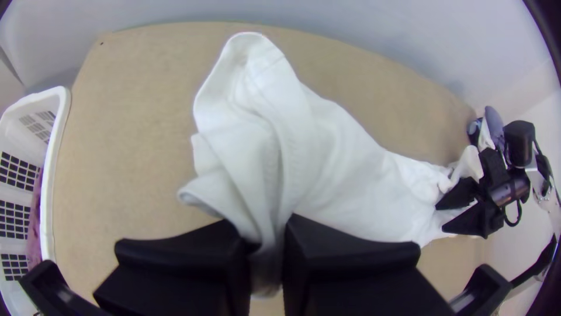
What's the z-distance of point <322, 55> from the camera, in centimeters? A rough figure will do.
29
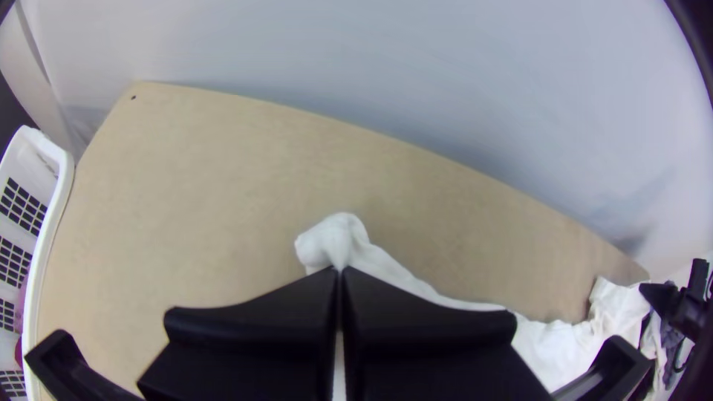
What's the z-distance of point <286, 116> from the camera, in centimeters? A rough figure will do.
22
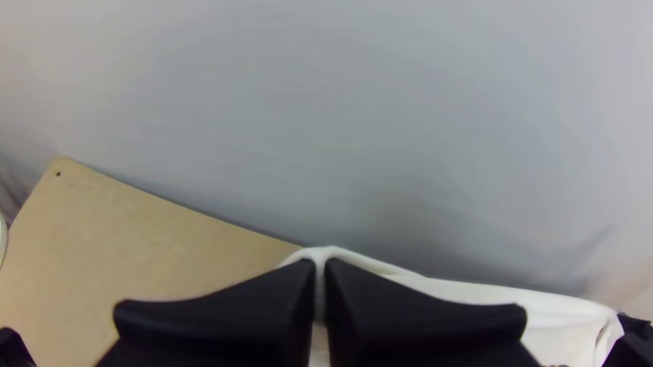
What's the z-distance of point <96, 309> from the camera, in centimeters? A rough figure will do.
19
